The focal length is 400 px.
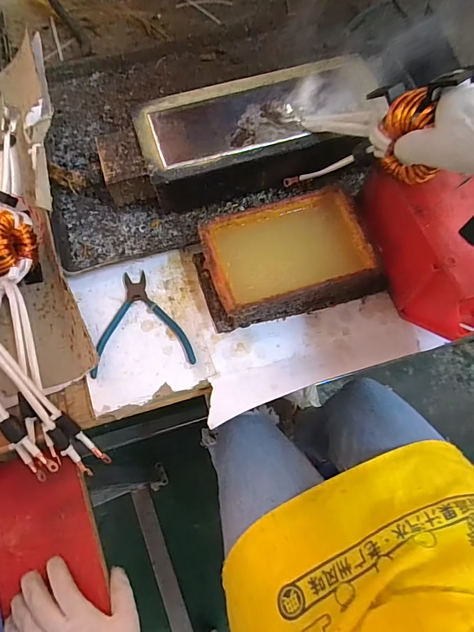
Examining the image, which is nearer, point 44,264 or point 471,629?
point 471,629

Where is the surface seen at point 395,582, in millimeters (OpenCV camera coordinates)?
(168, 284, 422)

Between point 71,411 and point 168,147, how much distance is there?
0.36 meters

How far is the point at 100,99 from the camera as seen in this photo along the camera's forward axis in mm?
667

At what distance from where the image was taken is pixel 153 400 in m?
0.48

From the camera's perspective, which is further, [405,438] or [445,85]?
[405,438]

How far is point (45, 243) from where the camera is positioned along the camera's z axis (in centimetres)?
54.8

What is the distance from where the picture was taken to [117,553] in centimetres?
113.0

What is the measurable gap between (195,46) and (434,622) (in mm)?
871

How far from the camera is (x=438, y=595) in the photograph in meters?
0.39

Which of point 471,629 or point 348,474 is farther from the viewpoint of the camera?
point 348,474

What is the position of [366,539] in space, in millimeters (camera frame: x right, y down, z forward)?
(150, 258, 457)

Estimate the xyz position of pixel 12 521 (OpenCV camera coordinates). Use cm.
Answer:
(-29.0, 26.6, 51.2)

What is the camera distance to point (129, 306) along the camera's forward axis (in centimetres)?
52.7

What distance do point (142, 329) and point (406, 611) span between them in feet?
1.36

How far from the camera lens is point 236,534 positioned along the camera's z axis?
1.612 ft

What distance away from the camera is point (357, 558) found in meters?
0.45

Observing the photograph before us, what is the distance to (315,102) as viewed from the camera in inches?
21.38

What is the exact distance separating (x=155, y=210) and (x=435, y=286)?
1.269ft

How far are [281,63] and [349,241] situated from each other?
0.38 m

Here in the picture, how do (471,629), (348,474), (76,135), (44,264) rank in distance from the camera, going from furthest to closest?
1. (76,135)
2. (44,264)
3. (348,474)
4. (471,629)

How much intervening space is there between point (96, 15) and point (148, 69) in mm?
189

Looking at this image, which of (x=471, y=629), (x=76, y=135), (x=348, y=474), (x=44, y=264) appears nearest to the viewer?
(x=471, y=629)
